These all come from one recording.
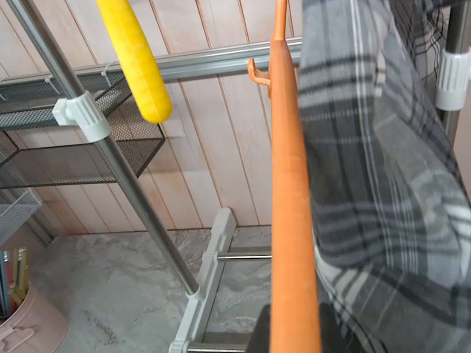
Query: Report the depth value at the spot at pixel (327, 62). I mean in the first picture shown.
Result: Roughly 4.3 inches from the viewpoint.
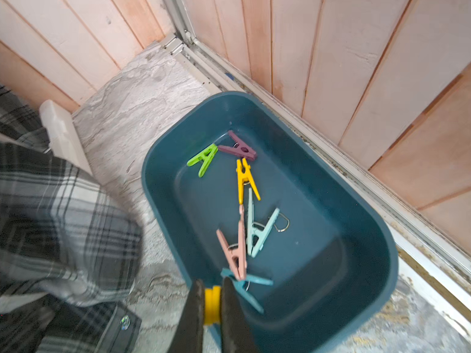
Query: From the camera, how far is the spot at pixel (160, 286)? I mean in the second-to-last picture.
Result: 27.8 inches, roughly.
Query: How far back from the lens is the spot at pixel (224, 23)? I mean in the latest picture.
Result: That's 13.3 inches.
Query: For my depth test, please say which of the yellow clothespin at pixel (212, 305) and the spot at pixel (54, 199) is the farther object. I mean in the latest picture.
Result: The more distant is the spot at pixel (54, 199).
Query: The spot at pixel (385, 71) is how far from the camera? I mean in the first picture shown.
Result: About 4.3 inches.
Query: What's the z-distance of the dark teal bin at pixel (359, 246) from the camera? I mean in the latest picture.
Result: Roughly 8.5 inches from the viewpoint.
